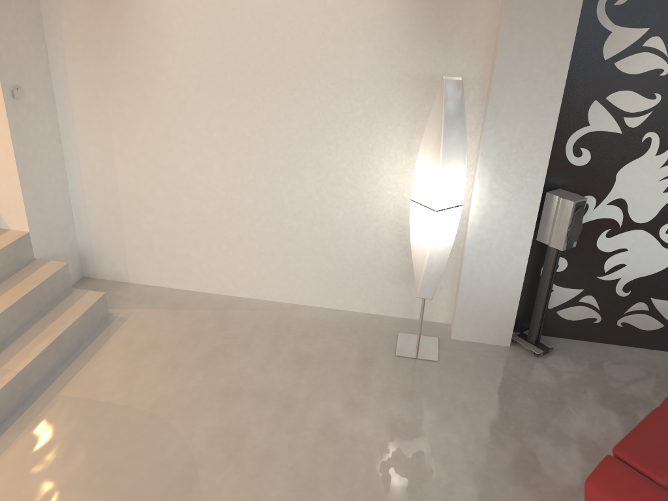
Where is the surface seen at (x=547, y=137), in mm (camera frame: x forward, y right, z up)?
(3379, 1248, 657)

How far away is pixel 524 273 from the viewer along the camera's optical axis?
3.75 m

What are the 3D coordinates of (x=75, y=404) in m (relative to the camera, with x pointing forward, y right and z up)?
(3.27, -1.46, -0.87)

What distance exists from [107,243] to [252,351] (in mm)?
1530

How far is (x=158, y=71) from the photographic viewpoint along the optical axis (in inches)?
150

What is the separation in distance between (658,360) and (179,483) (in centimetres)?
319

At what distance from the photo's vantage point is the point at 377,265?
413 centimetres

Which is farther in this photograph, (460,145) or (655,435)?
(460,145)

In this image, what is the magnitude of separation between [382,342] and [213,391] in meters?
1.20

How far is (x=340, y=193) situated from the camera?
3.95 metres

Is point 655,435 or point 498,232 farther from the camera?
point 498,232

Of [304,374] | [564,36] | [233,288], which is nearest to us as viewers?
[564,36]

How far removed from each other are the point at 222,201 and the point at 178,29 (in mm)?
1160

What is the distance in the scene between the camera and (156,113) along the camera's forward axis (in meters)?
3.93

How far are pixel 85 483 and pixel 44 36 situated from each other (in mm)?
2839

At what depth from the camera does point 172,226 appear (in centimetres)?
428

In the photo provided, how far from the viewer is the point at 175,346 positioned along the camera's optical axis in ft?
12.5

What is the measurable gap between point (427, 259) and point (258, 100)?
1.51 metres

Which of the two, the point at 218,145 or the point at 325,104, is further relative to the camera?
the point at 218,145

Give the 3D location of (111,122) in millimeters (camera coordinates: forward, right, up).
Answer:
(4016, -1547, 890)

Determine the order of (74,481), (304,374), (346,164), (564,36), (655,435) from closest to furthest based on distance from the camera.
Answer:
(655,435) < (74,481) < (564,36) < (304,374) < (346,164)

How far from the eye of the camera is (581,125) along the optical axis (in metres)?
3.51

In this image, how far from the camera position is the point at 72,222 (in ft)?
14.4
